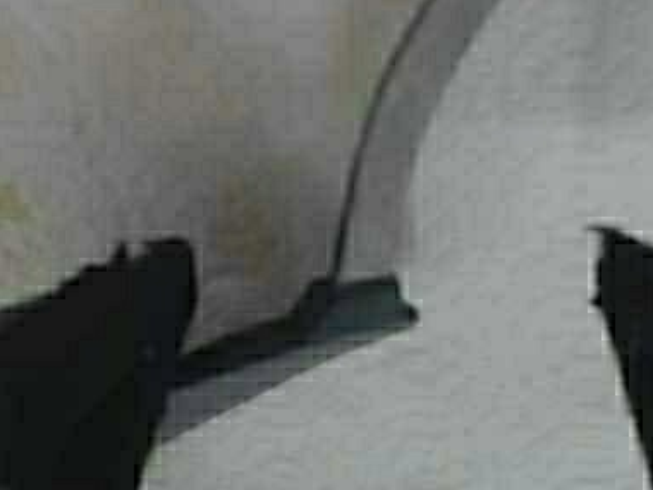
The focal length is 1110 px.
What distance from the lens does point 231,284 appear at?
0.240m

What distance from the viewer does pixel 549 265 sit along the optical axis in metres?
0.221

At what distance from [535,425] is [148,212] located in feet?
0.318

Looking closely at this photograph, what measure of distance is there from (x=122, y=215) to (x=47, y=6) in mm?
48

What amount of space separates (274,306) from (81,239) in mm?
45

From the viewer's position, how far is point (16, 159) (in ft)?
0.781

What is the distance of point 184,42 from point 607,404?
11.8 centimetres

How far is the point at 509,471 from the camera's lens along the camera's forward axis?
255 mm

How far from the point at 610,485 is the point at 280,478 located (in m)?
0.080

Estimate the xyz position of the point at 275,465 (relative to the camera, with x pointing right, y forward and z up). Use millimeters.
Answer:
(-12, 271, -53)

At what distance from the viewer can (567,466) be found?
9.85 inches

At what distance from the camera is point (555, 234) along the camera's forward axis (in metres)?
0.217

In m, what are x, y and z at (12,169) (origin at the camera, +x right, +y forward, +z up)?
(-0.066, 0.240, 0.016)

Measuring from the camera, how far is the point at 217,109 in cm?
21.8

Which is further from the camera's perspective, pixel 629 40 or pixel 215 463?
pixel 215 463

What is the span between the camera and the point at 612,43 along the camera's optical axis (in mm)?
189

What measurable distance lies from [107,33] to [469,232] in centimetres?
8.0

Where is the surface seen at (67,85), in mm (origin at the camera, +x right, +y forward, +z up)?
(-51, 223, 32)

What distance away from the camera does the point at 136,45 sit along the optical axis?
0.214 m
